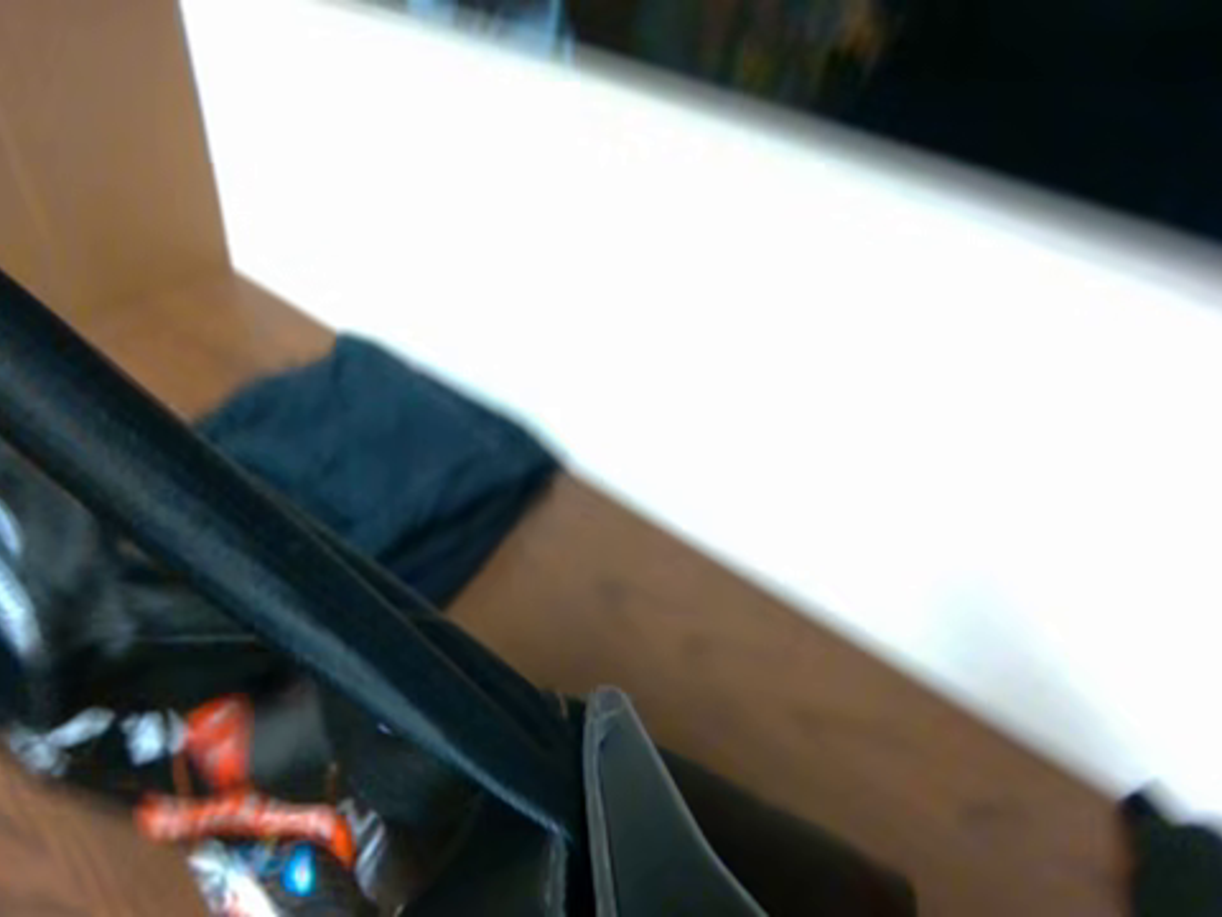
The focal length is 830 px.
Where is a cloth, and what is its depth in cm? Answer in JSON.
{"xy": [413, 469], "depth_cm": 74.2}
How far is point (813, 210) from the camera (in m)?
0.562
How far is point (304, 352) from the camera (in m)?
0.978
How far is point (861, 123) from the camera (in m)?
0.568
